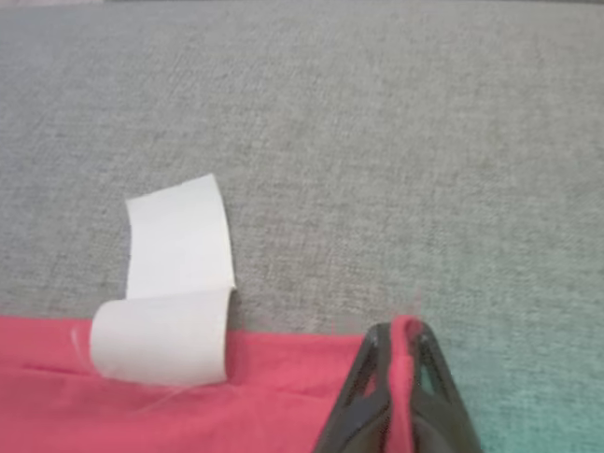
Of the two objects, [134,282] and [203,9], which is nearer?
[134,282]

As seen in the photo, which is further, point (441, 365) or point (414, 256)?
point (414, 256)

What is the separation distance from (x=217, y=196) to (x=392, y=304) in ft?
0.192

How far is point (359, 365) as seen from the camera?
0.288ft

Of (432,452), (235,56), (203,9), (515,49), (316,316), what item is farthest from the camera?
(203,9)

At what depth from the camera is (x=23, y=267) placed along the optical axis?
0.134 meters

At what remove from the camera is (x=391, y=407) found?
0.075 metres

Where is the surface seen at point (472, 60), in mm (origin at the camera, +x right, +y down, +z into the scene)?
(58, -56, 158)

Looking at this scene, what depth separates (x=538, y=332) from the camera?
9.4 centimetres

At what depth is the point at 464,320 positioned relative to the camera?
0.324ft

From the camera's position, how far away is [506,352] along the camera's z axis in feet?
0.304

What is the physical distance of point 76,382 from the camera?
0.354 feet

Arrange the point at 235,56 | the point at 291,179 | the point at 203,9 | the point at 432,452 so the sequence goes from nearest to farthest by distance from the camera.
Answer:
the point at 432,452 < the point at 291,179 < the point at 235,56 < the point at 203,9

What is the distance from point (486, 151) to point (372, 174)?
0.110ft

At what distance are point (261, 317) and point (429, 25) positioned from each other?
0.132 metres

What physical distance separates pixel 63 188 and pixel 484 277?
12.1cm

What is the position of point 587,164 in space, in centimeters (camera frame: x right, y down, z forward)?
(7.9, -1.8, 11.9)

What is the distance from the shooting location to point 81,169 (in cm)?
15.3

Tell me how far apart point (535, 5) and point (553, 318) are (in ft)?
0.509

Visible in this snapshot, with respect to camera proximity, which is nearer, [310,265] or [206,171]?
[310,265]

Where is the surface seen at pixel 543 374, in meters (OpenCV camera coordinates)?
(0.051, 0.031, 0.088)

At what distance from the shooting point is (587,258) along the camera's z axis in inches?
4.01

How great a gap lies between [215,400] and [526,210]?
8.9 cm
